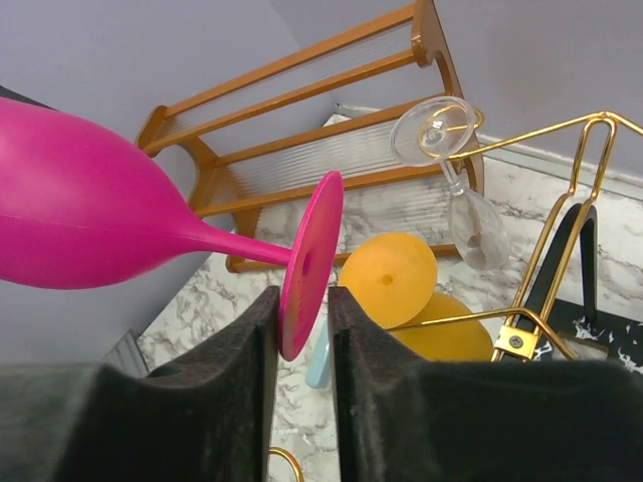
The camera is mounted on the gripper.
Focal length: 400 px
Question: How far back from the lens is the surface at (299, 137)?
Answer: about 67.1 cm

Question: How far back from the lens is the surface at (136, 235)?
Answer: about 15.7 cm

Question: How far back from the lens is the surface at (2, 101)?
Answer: about 16.3 cm

